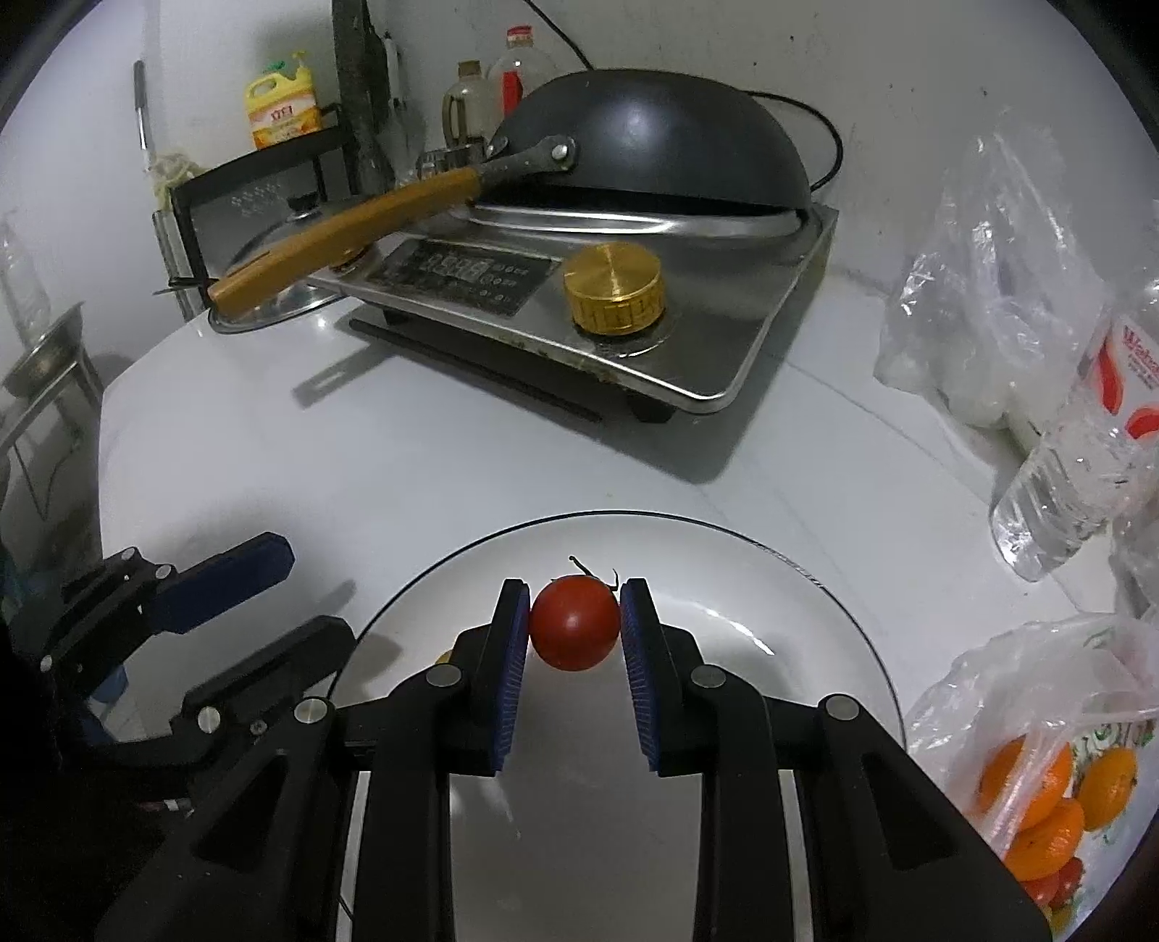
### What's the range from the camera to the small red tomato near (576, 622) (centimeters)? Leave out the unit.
11.1

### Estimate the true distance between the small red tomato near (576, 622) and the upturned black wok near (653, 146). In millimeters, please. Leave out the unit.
288

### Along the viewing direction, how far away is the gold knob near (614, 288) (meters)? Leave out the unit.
0.152

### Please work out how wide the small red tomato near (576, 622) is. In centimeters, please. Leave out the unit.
2.5

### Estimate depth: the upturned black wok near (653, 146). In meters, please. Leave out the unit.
0.233

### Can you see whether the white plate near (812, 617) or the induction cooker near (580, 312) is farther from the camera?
induction cooker

